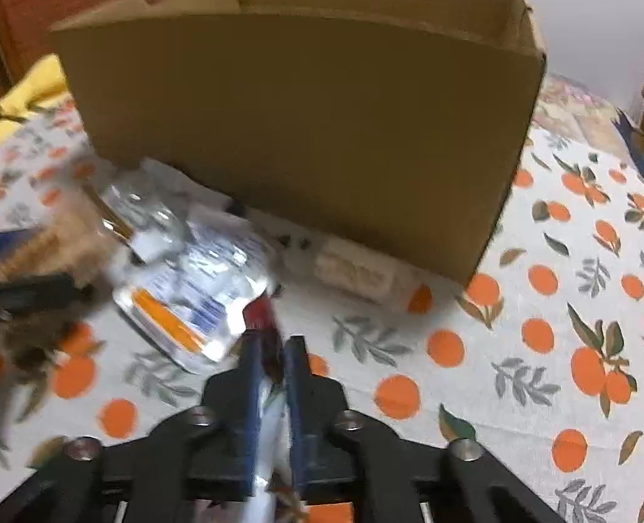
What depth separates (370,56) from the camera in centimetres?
12.4

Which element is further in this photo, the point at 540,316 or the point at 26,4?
the point at 26,4

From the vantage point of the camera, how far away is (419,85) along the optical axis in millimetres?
125

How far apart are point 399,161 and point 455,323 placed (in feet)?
0.265

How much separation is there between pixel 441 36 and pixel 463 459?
0.396ft

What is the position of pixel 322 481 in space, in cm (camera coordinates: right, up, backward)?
(0.1, -4.4, -6.8)

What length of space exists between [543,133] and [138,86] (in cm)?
33.4

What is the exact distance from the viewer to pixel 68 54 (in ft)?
0.624

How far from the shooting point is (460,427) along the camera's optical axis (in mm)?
142

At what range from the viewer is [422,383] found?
156mm

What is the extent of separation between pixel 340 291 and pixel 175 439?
127mm

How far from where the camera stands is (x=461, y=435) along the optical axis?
5.49 inches

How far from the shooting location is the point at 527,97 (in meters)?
0.108

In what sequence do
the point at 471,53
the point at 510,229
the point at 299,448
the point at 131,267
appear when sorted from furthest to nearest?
the point at 510,229 → the point at 131,267 → the point at 471,53 → the point at 299,448

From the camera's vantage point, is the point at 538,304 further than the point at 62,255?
Yes

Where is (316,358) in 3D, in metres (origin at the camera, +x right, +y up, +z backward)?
(-0.002, -0.043, -0.165)

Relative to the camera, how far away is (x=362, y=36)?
11.9cm

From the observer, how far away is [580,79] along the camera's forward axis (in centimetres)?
152.4

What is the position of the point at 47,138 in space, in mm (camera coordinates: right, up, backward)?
(-284, 129, -309)

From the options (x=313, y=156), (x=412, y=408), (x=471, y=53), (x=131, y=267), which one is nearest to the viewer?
(x=471, y=53)

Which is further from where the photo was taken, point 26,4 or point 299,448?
point 26,4

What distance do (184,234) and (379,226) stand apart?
0.329 ft

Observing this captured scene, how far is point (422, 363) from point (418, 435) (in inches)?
1.33
